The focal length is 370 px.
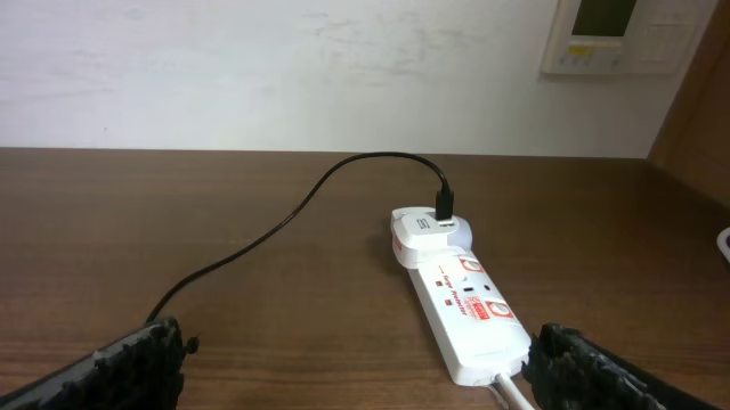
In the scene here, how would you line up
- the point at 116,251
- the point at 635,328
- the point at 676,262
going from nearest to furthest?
the point at 635,328, the point at 116,251, the point at 676,262

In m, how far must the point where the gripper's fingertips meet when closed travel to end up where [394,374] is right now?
0.200

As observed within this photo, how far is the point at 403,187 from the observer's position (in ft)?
1.733

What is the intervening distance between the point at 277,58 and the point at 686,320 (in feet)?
1.863

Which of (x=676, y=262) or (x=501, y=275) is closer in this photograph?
(x=501, y=275)

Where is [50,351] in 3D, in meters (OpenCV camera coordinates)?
(-0.233, 0.111, 0.275)

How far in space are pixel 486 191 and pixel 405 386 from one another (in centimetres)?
33.4

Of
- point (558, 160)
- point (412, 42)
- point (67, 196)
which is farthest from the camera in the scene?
point (558, 160)

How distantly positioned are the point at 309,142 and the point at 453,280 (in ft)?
1.233

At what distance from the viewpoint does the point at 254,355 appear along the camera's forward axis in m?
0.279

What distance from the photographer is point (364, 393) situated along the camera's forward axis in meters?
0.257

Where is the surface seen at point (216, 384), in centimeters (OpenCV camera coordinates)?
(-10.2, 12.7, 25.8)

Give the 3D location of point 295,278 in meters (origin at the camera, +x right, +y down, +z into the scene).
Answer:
(-0.063, 0.072, 0.355)

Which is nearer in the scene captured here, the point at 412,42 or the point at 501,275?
the point at 501,275

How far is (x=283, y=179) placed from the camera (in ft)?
1.748

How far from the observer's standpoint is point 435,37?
54.4 cm

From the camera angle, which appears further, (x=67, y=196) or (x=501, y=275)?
(x=67, y=196)

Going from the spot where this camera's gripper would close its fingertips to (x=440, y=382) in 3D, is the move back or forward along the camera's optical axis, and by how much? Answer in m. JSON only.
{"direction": "forward", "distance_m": 0.173}

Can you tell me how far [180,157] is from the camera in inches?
22.81

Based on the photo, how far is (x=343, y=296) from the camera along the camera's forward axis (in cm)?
33.7

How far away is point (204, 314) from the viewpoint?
1.021 feet

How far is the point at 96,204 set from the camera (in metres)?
0.454

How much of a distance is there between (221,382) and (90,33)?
0.524 m

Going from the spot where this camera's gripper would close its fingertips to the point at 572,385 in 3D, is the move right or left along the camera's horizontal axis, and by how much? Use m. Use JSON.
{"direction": "right", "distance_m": 0.045}

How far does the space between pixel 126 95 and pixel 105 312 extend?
38.6 centimetres

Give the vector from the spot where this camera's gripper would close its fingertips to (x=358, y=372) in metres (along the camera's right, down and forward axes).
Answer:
(-0.002, 0.090, 0.176)

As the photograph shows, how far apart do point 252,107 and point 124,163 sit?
0.685 ft
